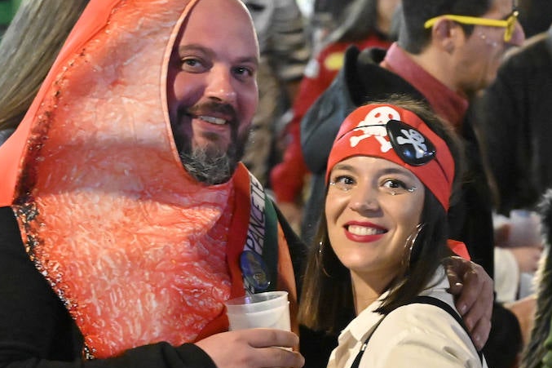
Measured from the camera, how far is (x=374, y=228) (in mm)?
2217

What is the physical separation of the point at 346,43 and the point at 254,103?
160 inches

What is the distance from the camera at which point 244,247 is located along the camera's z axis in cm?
218

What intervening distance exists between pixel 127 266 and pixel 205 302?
0.46 feet

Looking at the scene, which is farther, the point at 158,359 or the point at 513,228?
the point at 513,228

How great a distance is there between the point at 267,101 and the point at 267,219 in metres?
4.16

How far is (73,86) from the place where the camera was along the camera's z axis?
1991 millimetres

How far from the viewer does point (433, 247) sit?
223 centimetres

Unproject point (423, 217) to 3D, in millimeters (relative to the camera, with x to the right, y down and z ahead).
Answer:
(245, 56, 2245)

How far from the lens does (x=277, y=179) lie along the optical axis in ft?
19.3

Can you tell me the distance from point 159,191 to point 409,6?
1.81 m

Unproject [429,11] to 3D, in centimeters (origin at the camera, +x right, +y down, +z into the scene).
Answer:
(41, -46, 360)

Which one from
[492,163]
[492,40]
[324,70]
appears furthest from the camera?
[324,70]

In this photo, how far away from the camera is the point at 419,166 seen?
224 centimetres

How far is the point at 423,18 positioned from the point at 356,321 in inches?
62.2

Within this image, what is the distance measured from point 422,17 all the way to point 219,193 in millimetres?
1653

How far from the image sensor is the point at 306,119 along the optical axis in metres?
3.72

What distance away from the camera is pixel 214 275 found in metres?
2.08

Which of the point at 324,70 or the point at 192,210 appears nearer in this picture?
the point at 192,210

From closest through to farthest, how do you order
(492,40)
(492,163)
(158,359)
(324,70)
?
(158,359) < (492,40) < (492,163) < (324,70)

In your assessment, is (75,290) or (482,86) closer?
(75,290)

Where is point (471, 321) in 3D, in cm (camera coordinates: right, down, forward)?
(32, 23, 221)

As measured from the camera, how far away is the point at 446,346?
2044 millimetres
